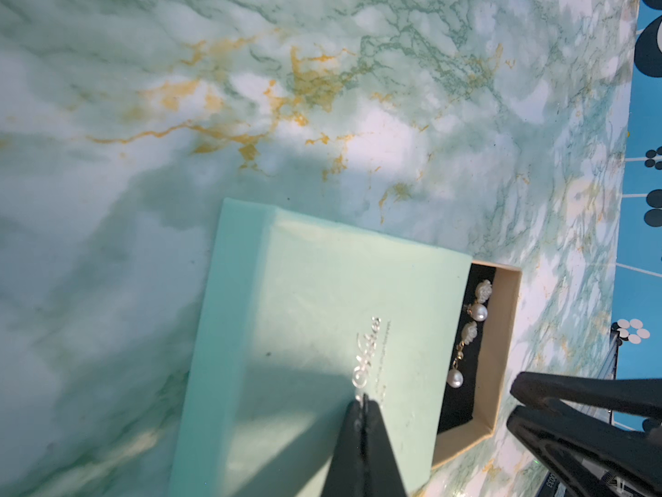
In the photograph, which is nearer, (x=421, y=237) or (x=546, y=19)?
(x=421, y=237)

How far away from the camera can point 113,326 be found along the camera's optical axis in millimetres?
86

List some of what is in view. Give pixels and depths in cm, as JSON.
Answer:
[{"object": "sleeve", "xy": [307, 317], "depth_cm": 8.2}]

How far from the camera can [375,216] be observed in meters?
0.140

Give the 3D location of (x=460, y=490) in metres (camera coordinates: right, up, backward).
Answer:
(0.096, -0.167, -0.221)

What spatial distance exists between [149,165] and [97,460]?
76mm

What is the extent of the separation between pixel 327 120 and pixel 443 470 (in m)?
0.217

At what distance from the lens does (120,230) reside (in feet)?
0.279

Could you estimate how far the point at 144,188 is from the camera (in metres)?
0.087

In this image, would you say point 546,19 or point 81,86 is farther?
point 546,19

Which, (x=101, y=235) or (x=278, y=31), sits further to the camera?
(x=278, y=31)

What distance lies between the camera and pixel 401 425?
11.4 cm

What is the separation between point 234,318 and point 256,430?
0.087ft

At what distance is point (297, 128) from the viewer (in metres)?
0.112

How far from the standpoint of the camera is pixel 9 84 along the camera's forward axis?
0.071 metres

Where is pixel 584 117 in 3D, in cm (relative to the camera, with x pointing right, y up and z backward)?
(26.0, 12.5, -29.7)

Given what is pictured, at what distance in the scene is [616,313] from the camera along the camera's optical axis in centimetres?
53.9

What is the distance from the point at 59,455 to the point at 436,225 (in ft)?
0.539
